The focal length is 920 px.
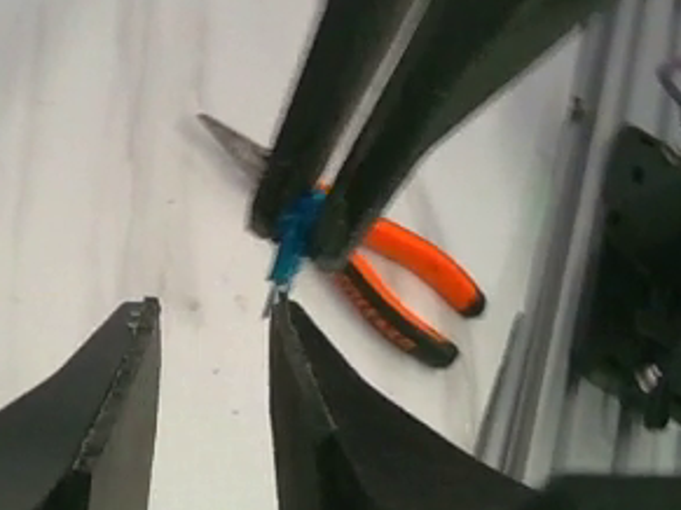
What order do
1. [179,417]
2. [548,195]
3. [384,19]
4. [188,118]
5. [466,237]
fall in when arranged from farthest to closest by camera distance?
[548,195]
[466,237]
[188,118]
[179,417]
[384,19]

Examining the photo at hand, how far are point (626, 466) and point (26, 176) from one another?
302mm

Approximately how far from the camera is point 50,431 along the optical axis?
0.09 meters

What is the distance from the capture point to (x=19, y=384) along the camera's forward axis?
13.22 inches

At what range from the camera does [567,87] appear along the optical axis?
59.9cm

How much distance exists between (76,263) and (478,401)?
19.1cm

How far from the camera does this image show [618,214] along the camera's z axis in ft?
1.74

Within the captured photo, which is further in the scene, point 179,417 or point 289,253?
point 179,417

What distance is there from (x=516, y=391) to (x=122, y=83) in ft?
0.78

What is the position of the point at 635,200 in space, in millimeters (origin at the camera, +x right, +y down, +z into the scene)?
(162, -32, 534)

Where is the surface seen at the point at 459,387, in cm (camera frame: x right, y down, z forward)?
(5.2, 5.9, 43.0)

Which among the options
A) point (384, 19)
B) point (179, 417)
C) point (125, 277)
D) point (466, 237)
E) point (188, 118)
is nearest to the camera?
point (384, 19)

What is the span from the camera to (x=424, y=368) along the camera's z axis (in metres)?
0.43

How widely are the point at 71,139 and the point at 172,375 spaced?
0.403 feet

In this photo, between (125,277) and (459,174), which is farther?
(459,174)

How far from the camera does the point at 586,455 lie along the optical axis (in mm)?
440

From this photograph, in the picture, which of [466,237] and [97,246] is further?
[466,237]

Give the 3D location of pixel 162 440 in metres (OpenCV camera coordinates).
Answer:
(-0.069, 0.071, 0.350)

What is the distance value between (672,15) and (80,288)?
51.8 centimetres

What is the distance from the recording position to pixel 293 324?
0.13m

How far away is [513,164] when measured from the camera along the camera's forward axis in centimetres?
53.3

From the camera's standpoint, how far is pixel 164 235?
1.316 feet
